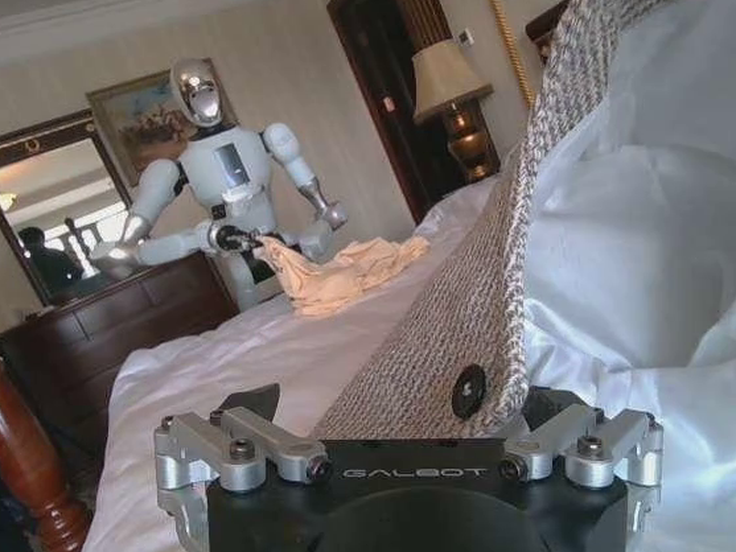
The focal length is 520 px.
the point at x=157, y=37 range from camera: 3.34 meters
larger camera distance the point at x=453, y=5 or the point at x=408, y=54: the point at x=408, y=54
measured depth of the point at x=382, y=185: 3.96 meters
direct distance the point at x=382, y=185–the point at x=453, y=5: 1.49 meters
